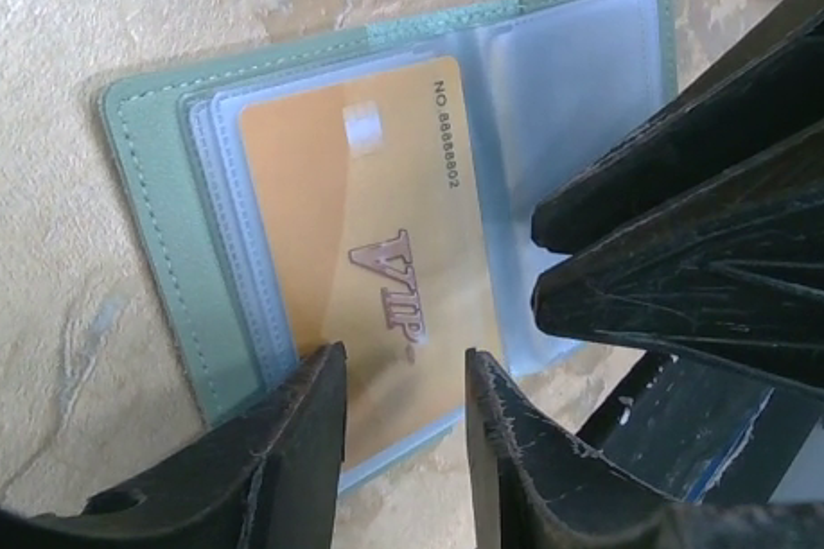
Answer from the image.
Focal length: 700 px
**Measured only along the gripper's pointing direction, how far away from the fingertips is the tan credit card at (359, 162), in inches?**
1.4 in

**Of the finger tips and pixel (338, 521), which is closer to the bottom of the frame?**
pixel (338, 521)

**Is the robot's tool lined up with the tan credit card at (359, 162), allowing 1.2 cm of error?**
nope

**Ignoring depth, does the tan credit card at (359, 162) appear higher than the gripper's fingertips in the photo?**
yep

